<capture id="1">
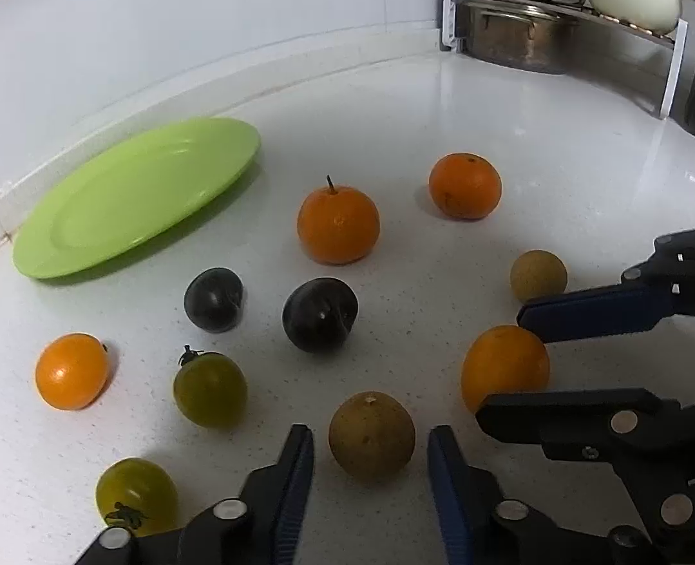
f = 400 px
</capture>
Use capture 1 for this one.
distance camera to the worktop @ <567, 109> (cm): 39.0
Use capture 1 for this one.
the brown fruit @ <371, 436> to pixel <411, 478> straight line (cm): 2.9
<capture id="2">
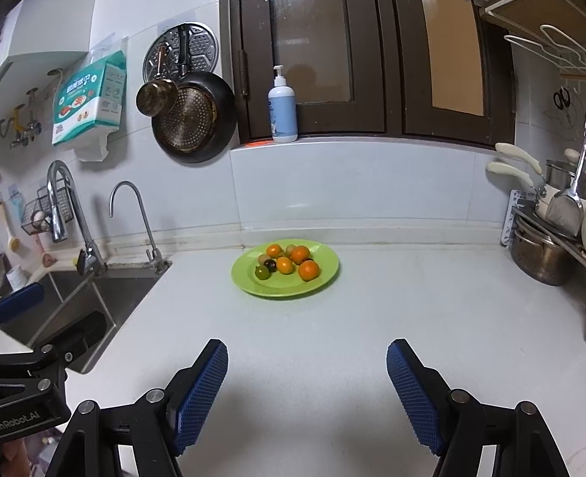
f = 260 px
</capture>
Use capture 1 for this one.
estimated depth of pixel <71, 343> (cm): 14.1
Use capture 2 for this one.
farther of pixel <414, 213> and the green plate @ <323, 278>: pixel <414, 213>
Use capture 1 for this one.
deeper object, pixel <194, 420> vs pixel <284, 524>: pixel <194, 420>
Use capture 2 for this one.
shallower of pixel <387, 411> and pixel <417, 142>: pixel <387, 411>
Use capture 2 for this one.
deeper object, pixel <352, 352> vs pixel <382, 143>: pixel <382, 143>
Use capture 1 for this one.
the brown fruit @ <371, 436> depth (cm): 10.6
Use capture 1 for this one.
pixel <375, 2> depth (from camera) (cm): 49.8
